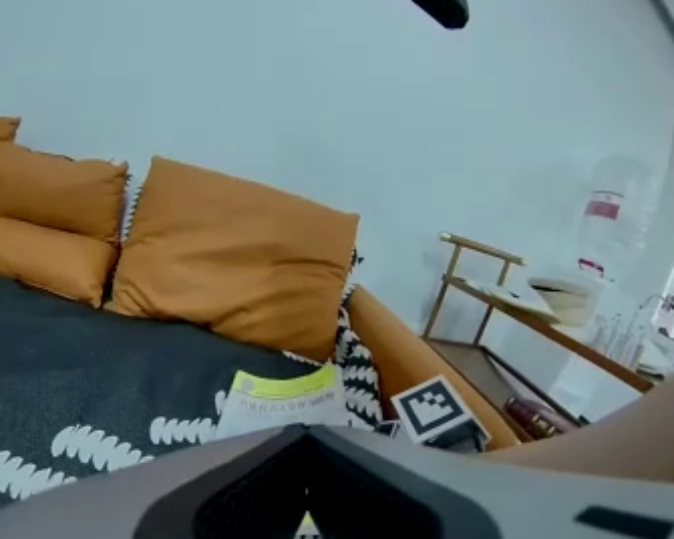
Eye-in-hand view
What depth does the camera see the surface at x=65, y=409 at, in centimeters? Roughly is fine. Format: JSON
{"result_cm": 28}
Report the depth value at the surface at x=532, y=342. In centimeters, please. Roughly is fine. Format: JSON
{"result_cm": 114}
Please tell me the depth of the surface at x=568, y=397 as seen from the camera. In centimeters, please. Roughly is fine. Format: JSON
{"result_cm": 97}
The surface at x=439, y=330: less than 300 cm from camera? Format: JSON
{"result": true}
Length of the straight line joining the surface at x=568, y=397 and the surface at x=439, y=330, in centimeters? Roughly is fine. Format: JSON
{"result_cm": 57}
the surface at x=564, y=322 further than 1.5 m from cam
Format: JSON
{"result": false}
